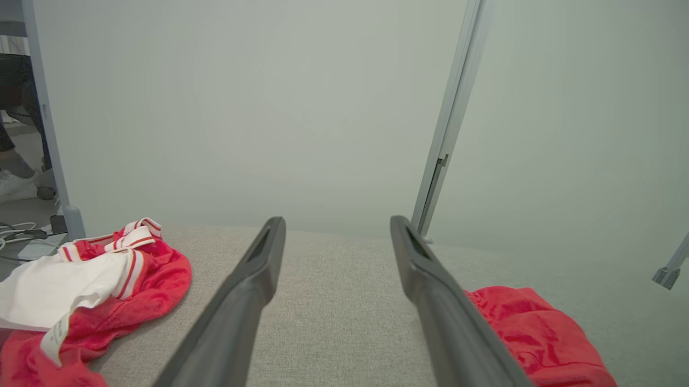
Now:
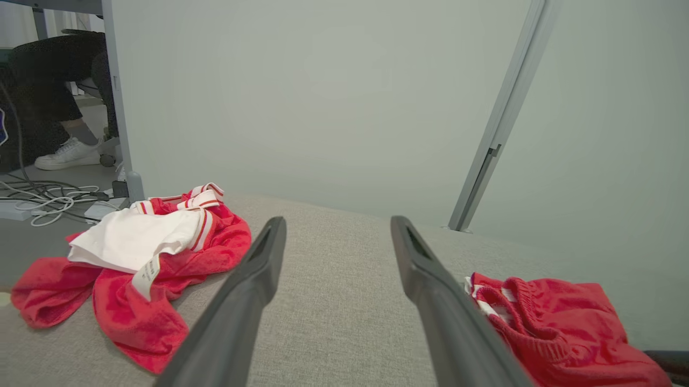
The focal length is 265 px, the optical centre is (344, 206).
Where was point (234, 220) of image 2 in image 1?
[174, 256]
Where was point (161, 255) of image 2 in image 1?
[77, 310]
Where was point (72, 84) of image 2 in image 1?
[3, 112]
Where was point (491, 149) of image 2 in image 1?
[439, 159]
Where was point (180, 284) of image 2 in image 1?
[103, 338]
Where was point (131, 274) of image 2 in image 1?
[44, 334]
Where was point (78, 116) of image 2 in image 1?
[10, 146]
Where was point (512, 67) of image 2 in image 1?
[452, 82]
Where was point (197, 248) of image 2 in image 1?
[124, 295]
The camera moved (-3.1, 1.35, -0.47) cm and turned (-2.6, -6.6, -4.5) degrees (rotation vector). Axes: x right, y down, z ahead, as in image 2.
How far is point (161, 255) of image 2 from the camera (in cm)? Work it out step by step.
Same point in image 1: (77, 310)
Lens distortion: too large to triangulate
Depth by eye ≈ 23.0 cm
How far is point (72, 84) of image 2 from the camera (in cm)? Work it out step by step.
Same point in image 1: (3, 112)
Lens distortion: too large to triangulate
Depth by eye ≈ 119.2 cm
